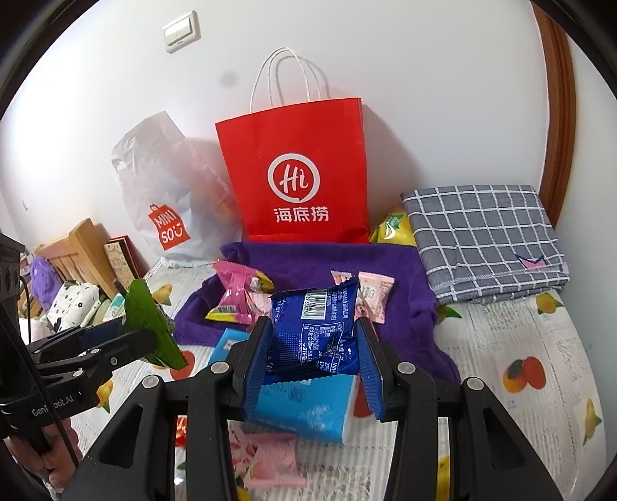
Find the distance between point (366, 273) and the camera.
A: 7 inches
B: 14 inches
B: 14 inches
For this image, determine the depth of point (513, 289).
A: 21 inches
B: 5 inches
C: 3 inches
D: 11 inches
D: 11 inches
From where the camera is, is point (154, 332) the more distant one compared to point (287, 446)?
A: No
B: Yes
A: No
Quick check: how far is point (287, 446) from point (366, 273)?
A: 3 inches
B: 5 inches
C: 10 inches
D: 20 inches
C: 10 inches
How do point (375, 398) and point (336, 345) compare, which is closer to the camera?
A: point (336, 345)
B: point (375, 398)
B: point (375, 398)
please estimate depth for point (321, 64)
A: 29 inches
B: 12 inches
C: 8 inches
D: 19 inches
B: 12 inches
